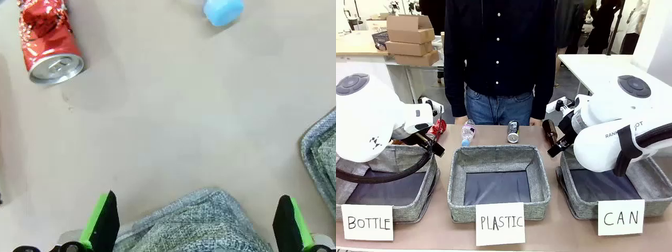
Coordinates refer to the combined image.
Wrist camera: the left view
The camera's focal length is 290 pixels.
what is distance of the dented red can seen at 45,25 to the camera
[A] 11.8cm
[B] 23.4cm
B
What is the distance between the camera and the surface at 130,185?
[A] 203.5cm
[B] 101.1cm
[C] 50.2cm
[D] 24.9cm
D
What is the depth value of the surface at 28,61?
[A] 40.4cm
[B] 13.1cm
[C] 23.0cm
C
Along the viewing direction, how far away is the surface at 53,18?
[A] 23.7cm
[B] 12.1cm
A
